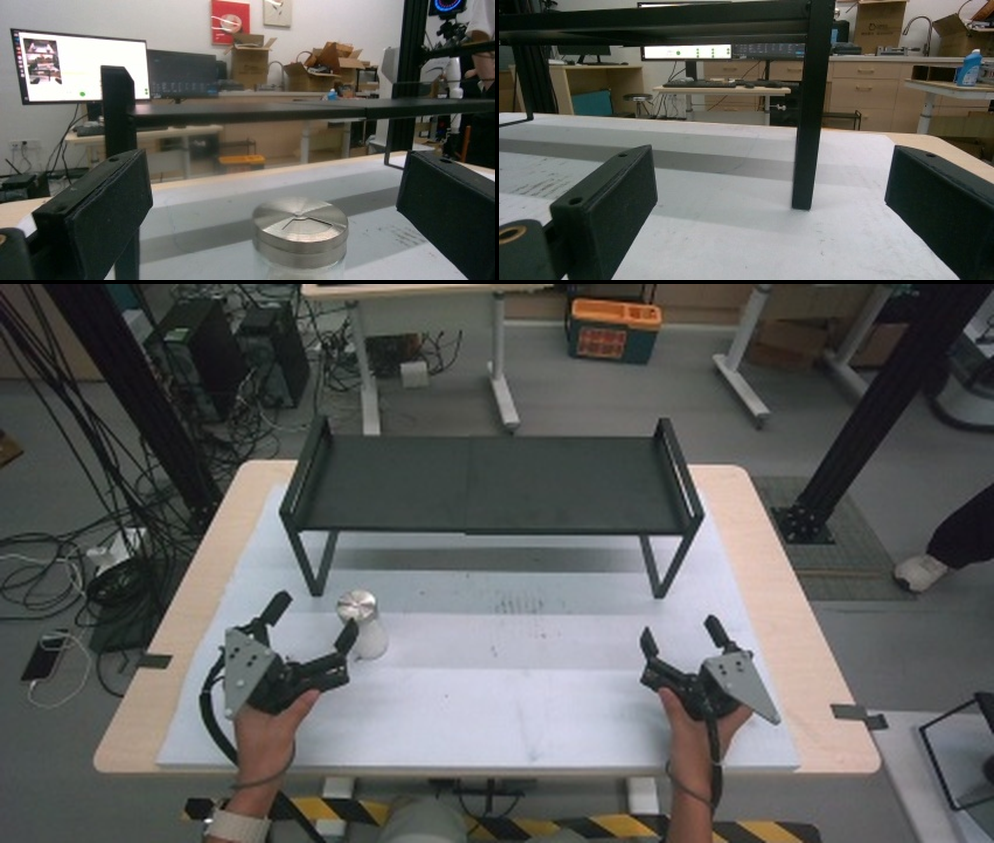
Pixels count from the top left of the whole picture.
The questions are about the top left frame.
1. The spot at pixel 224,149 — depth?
approx. 8.9 ft
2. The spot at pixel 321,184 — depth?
approx. 1.4 ft
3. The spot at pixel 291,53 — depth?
approx. 11.5 ft
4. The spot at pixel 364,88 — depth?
approx. 12.1 ft
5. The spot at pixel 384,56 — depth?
approx. 8.8 ft
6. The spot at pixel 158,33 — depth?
approx. 9.4 ft
